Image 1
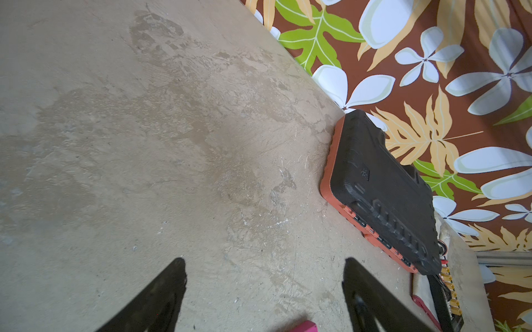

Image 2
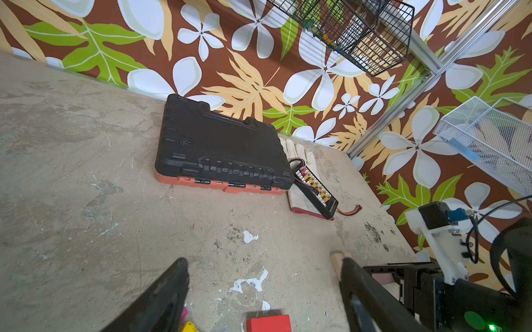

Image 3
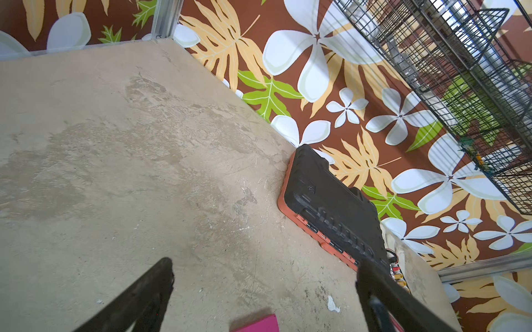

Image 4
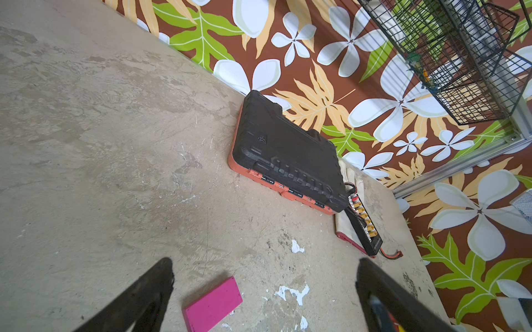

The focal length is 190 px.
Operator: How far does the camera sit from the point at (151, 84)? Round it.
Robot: 13 in
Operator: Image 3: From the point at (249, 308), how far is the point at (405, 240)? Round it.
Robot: 27 in
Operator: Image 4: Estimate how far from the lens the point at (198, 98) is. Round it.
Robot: 15 in
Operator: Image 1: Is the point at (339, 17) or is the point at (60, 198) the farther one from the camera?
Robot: the point at (339, 17)
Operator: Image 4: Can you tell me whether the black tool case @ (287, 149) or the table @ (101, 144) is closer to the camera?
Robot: the table
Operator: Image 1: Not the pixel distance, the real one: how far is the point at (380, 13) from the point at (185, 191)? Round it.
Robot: 17 in
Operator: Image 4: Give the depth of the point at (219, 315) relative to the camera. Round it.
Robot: 8 in
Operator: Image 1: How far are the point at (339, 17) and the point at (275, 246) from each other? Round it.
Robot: 16 in
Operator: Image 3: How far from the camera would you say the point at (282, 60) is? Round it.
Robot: 19 in
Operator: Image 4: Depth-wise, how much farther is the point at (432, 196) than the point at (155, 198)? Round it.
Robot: 19 in
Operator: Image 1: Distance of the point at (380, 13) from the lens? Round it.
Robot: 13 in
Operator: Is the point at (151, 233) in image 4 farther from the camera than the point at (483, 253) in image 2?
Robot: no
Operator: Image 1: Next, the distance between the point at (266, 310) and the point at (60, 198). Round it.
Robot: 8 in
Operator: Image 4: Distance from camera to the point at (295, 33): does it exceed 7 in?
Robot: yes
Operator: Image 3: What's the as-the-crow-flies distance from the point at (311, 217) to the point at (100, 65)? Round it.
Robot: 17 in
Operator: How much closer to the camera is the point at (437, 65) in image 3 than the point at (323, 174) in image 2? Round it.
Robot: 9 in
